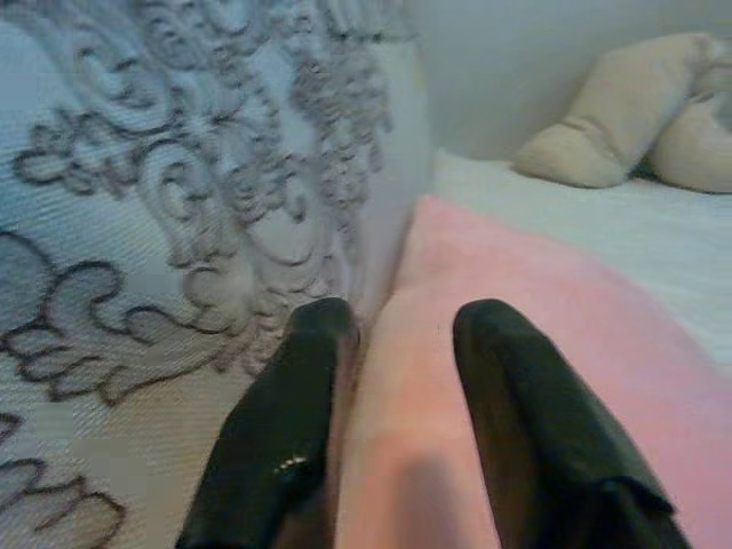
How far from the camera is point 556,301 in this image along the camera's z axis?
0.23m

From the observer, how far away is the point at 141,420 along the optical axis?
0.11m

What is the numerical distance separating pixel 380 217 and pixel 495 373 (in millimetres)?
223

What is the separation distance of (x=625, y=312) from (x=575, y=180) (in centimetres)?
81.2

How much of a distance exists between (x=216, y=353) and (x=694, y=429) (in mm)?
167

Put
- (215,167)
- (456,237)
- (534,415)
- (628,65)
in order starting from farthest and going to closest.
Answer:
(628,65), (456,237), (215,167), (534,415)

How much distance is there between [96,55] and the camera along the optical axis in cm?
11.3

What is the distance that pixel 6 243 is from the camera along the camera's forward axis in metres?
0.09

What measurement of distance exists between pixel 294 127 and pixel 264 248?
67mm

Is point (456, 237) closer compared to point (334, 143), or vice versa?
point (334, 143)

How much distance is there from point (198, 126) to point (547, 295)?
0.18 m

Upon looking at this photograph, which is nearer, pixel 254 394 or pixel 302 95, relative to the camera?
pixel 254 394

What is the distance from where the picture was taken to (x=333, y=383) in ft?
0.22

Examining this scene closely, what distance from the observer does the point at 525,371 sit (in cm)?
7.0

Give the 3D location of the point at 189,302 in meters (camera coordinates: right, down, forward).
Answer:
(-0.048, 0.008, 0.123)

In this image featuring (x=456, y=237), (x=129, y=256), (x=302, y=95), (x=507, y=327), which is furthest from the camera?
(x=456, y=237)

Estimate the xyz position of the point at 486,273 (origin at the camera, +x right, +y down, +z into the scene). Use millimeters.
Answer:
(63, 0, 254)

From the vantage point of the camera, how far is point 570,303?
23.0 cm

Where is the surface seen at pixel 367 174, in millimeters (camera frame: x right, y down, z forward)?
(-2, -61, 285)

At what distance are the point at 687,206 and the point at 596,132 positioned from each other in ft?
0.76

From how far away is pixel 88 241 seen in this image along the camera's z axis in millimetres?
100

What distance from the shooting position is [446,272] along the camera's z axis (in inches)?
10.33

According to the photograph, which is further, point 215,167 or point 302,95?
point 302,95
